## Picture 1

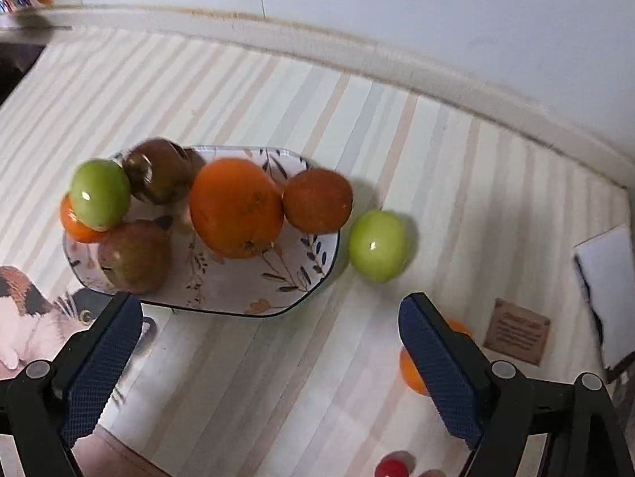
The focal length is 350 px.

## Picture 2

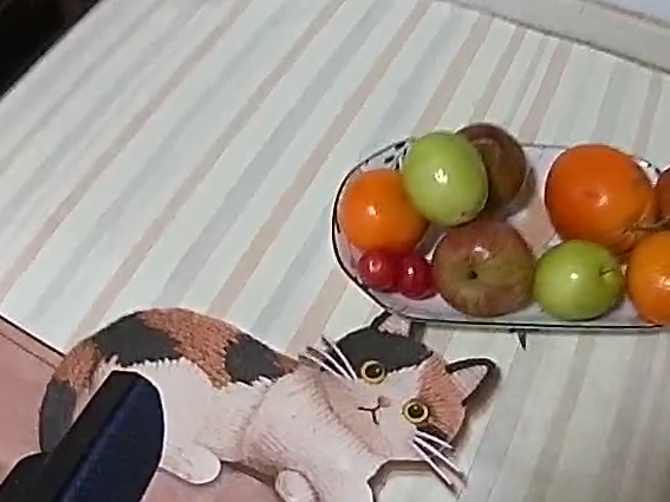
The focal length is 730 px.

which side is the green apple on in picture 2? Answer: right
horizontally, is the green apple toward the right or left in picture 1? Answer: left
